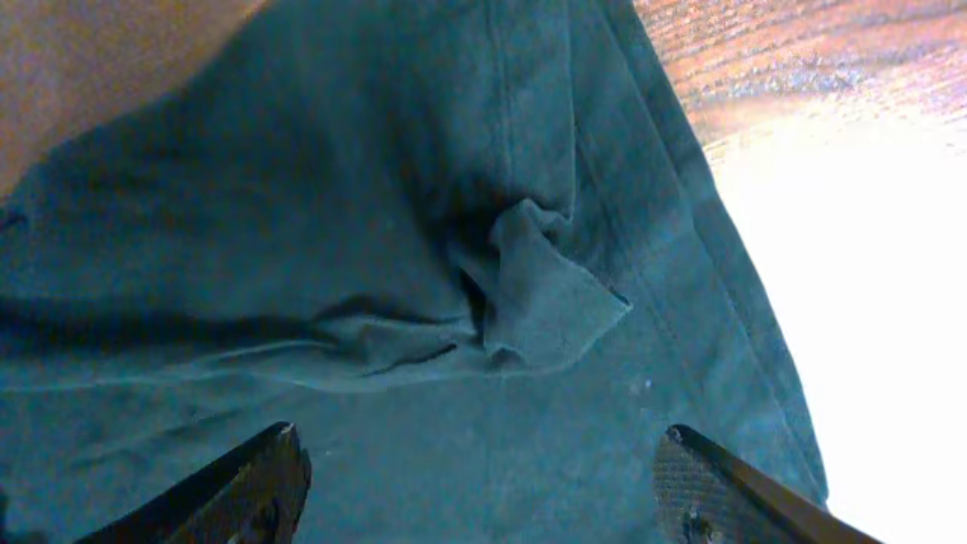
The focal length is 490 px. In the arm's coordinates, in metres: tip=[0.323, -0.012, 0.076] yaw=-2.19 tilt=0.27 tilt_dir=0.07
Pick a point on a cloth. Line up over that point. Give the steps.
Cloth: at (404, 212)
Going straight down, the gripper lands at: (518, 324)
Gap right in the picture ≈ -0.042 m
Gap up in the picture ≈ 0.036 m
Picture right, in the arm's axes = (cos(yaw), sin(yaw)) = (cos(-2.19), sin(-2.19)) = (-0.580, -0.814)
Picture up, in the arm's axes = (-sin(yaw), cos(yaw)) = (0.814, -0.580)
Move = gap right × picture right + gap up × picture up = -0.042 × (-0.580, -0.814) + 0.036 × (0.814, -0.580) = (0.054, 0.013) m
Target = tip + move = (0.323, -0.012) + (0.054, 0.013) = (0.377, 0.001) m
Length of the move = √(0.054² + 0.013²) = 0.056 m
Lined up to begin with (within 0.02 m)? 0.056 ≥ 0.02, so no
